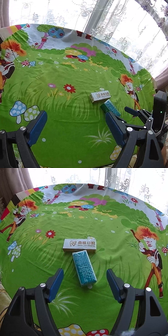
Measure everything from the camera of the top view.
closer one (the spot at pixel x=135, y=60, the white box @ x=99, y=96): The white box @ x=99, y=96.
the spot at pixel x=30, y=68 depth from viewpoint: 25.3cm.
the spot at pixel x=136, y=86 camera distance: 45.6cm.
measured depth of the spot at pixel x=65, y=72: 30.0cm.
depth excess of the spot at pixel x=87, y=86 over the spot at pixel x=42, y=78: 5.2cm.
the white box @ x=99, y=96 distance from the spot at pixel x=65, y=72: 15.0cm.
distance camera to the spot at pixel x=58, y=146: 15.5cm.
